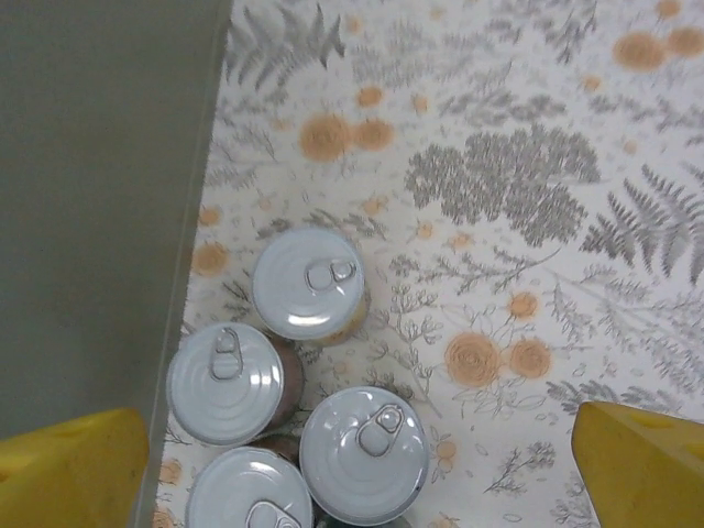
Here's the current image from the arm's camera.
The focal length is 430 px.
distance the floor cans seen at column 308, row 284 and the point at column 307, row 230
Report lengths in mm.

approx. 38 mm

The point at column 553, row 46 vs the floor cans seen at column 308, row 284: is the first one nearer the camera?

nope

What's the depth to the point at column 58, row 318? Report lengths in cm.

approx. 21.5 cm

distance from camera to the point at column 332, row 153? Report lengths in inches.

approx. 14.6 in

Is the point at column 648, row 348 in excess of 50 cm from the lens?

nope

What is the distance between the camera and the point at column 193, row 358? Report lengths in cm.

approx. 27.2 cm

